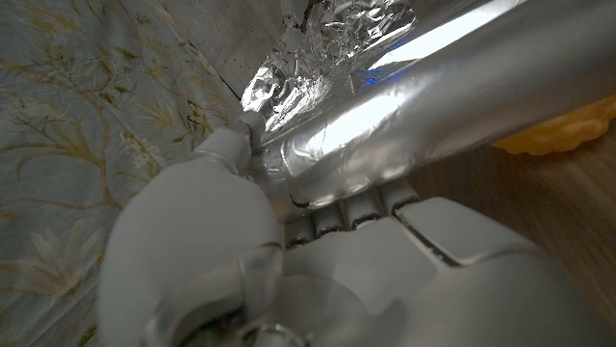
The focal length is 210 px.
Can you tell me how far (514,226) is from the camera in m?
0.18

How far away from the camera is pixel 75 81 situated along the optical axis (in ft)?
1.50

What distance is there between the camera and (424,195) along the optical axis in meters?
0.27

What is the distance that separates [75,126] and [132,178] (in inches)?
5.10

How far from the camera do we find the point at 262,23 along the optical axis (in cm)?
82.5

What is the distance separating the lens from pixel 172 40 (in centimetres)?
75.5

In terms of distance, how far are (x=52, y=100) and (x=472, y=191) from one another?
703 mm

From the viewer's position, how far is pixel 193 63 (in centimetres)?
78.0

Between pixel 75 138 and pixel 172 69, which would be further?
pixel 172 69

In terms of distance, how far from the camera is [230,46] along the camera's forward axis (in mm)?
913

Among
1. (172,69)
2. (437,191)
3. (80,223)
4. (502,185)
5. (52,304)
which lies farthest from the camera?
(172,69)

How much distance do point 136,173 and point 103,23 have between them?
41.4 cm

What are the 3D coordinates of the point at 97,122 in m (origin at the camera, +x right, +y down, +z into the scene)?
(-0.440, -0.109, 0.458)

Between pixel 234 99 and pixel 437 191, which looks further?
pixel 234 99

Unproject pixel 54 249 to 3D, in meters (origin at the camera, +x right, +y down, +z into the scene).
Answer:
(-0.398, 0.103, 0.342)

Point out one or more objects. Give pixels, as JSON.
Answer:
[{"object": "roll", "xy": [434, 96]}]

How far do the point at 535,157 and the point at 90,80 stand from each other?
2.553 feet

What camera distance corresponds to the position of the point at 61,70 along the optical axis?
0.44 m
